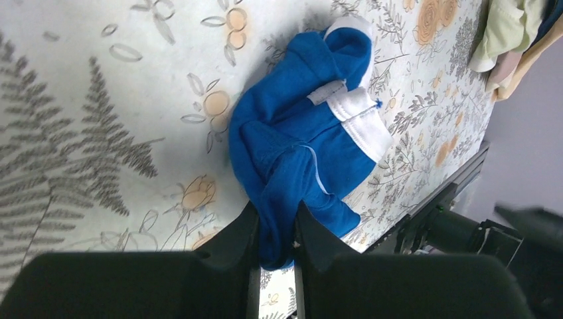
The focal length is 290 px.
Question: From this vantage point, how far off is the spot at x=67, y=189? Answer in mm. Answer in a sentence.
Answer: The spot at x=67, y=189 appears at a camera distance of 99 mm.

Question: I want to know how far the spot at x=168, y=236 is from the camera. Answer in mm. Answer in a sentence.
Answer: From the viewpoint of this photo, the spot at x=168, y=236 is 135 mm away.

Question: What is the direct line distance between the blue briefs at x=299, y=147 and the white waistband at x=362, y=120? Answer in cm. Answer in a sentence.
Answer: The estimated distance from the white waistband at x=362, y=120 to the blue briefs at x=299, y=147 is 4.3 cm.

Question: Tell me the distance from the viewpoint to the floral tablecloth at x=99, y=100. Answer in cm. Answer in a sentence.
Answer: From the viewpoint of this photo, the floral tablecloth at x=99, y=100 is 9.7 cm away.

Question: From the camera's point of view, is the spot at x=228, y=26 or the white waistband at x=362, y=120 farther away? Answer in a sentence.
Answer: Between the white waistband at x=362, y=120 and the spot at x=228, y=26, the object deeper in the scene is the white waistband at x=362, y=120.

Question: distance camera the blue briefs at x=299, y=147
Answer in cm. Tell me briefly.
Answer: The blue briefs at x=299, y=147 sits 12.8 cm from the camera.

